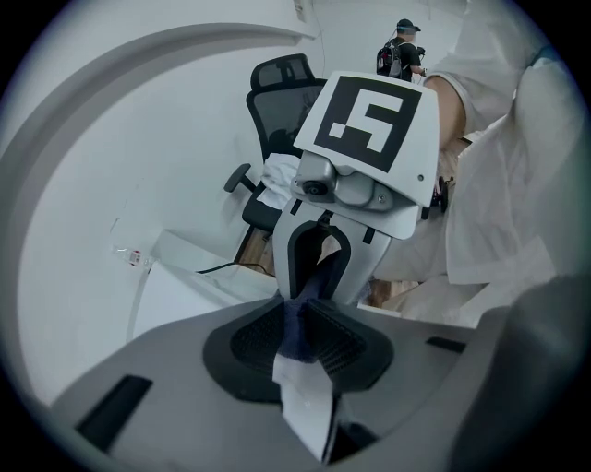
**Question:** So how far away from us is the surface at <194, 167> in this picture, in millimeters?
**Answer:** Somewhere near 629 mm.

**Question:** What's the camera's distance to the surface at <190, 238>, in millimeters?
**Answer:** About 714 mm from the camera.

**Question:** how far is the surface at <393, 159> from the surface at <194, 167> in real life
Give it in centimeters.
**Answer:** Straight line: 88.8 cm.

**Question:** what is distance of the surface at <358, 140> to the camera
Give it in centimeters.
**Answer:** The depth is 8.5 cm.

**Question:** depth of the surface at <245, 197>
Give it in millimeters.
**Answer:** Close to 1047 mm.

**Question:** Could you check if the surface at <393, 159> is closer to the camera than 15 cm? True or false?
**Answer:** True.

